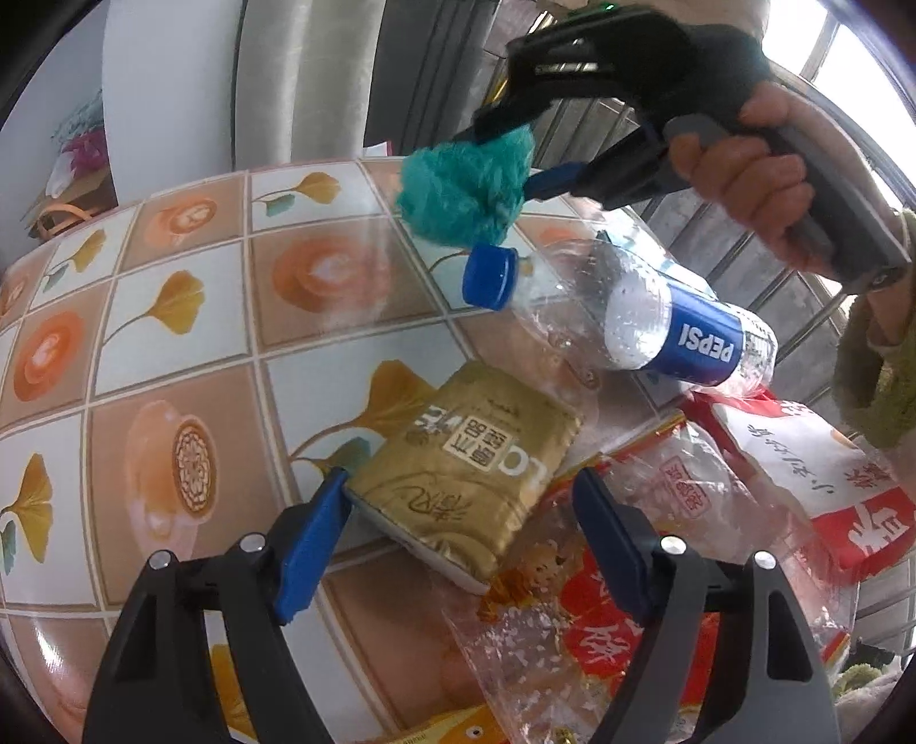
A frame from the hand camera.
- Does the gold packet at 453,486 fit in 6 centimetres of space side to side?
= Yes
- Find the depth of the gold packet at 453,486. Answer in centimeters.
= 10.4
